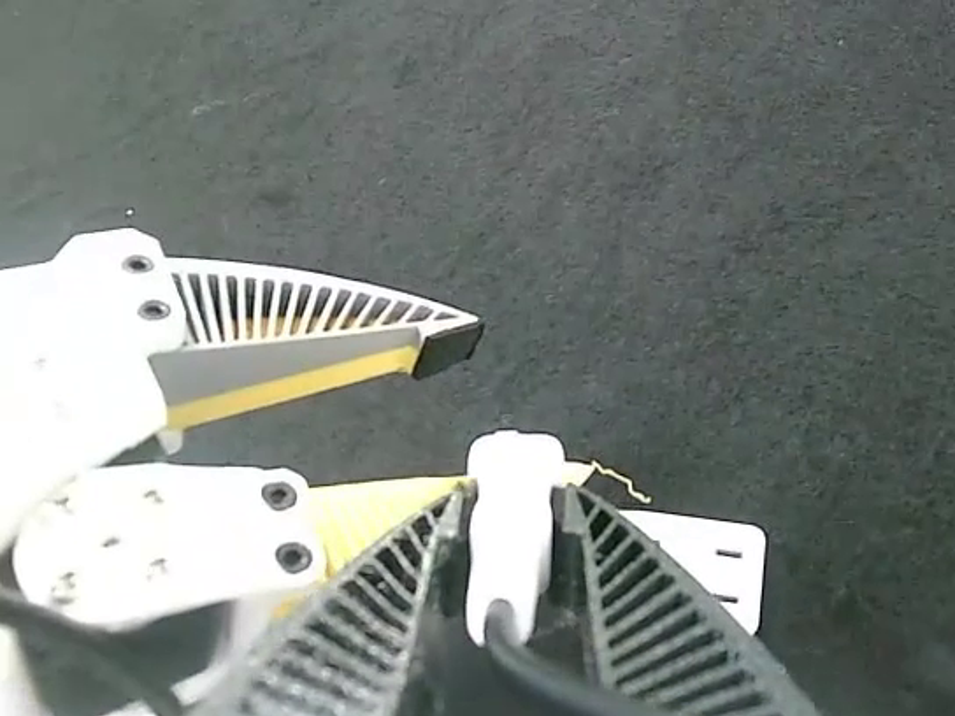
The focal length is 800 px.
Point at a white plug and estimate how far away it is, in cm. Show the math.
Location: (516, 465)
Endpoints: (470, 537), (552, 538)
Size in pixels = sqrt((552 - 470)^2 + (538 - 537)^2) = 82 px
Real size ≈ 1.3 cm
Depth = focal length * real size / size in pixels = 800 * 1.3 / 82 = 12.7 cm
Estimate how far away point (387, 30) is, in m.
0.318
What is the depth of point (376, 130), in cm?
30.2
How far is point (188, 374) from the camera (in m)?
0.141
